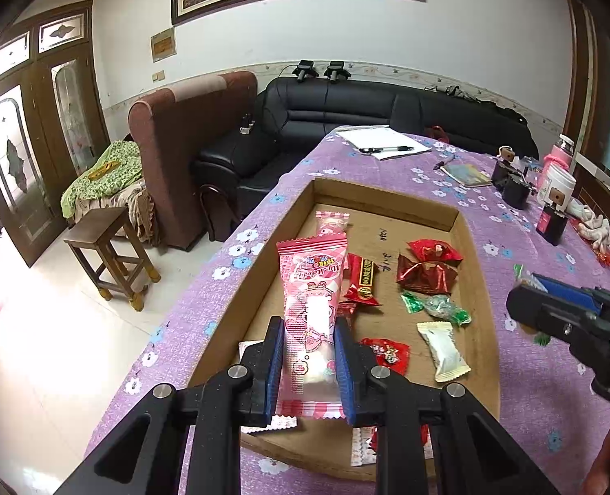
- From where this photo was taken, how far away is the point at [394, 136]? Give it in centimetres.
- Maybe 58.8 centimetres.
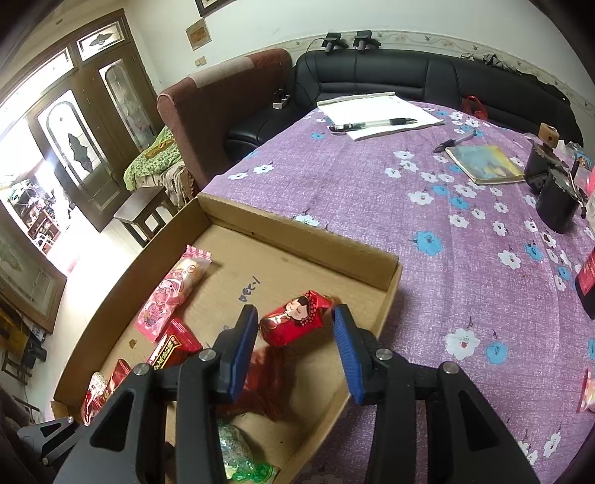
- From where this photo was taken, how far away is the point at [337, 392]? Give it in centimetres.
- Maybe 11.4 centimetres.
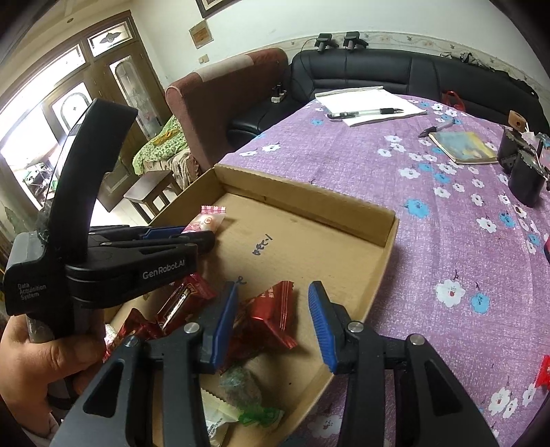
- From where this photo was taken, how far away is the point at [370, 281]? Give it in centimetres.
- Maybe 13.6 centimetres.
